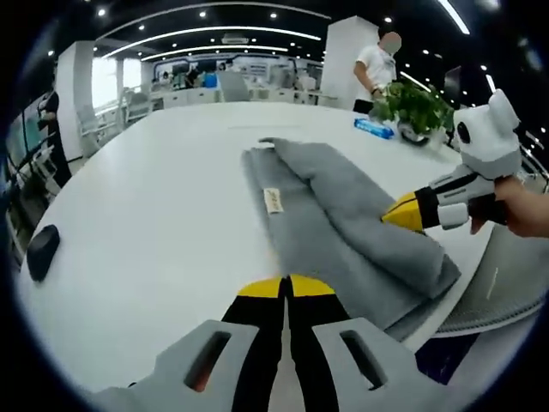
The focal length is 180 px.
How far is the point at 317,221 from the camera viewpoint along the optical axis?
0.603 feet

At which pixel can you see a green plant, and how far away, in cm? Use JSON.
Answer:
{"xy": [419, 106], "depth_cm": 52.1}

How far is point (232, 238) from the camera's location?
16.7 centimetres

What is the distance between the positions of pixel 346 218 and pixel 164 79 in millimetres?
6096

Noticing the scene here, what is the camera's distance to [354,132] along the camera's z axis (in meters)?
0.575

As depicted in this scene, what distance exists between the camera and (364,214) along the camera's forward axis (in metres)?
0.185

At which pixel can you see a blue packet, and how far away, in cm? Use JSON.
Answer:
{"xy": [375, 128], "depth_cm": 62.3}

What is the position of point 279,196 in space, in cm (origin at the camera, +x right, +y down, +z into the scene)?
(-0.2, -0.3, 20.9)

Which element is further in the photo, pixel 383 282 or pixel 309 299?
pixel 383 282

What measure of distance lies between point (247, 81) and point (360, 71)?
84.32 inches

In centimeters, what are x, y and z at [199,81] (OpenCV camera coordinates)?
(-208.7, -302.5, 357.7)

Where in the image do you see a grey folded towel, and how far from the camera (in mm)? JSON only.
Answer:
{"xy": [342, 223], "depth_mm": 179}

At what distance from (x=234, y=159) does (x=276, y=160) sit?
0.254ft

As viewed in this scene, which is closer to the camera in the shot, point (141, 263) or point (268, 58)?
point (141, 263)

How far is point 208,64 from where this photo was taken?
3930mm

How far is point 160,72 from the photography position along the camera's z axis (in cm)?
349.8

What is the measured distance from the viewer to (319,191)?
217 mm

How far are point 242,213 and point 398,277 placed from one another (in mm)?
171

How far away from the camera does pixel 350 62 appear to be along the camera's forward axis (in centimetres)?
255.4

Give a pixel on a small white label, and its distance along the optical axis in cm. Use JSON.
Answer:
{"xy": [273, 199], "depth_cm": 20.4}

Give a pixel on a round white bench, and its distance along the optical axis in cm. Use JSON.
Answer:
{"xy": [155, 197], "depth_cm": 20.0}

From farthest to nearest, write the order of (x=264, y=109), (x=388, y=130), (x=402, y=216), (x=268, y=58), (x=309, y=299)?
(x=268, y=58), (x=264, y=109), (x=388, y=130), (x=402, y=216), (x=309, y=299)
